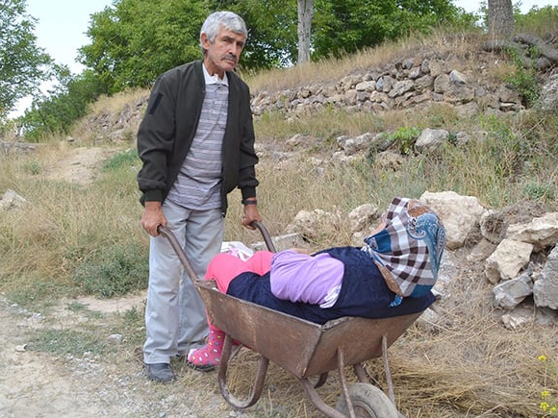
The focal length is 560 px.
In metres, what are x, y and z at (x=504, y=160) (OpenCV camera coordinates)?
(2.45, -0.52, 6.03)

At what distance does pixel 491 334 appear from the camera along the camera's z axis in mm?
3779

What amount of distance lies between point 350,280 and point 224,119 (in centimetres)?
157

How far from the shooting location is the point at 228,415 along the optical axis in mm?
3186

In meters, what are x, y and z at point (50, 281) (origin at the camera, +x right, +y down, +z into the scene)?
(-2.28, 0.72, 5.71)

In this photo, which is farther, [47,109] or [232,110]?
[47,109]

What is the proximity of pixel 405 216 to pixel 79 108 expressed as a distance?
98.9 feet

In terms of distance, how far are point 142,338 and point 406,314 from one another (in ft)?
7.92

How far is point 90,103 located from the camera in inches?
1153

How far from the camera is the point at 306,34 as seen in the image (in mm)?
17485

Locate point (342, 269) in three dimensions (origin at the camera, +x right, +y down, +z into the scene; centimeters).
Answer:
(28, 27, 246)

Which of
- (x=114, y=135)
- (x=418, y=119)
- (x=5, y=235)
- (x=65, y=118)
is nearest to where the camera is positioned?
(x=5, y=235)

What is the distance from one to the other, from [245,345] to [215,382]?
81 cm

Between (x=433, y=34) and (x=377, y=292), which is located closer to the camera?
(x=377, y=292)

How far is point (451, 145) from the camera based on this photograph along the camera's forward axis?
22.0ft

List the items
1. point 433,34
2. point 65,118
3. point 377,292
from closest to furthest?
point 377,292 < point 433,34 < point 65,118

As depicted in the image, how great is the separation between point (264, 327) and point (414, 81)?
9.08 m

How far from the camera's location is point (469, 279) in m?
4.32

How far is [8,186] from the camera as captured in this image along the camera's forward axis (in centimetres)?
948

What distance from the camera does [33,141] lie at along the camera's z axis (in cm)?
1880

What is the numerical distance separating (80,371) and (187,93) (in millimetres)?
1967

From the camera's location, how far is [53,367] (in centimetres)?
385
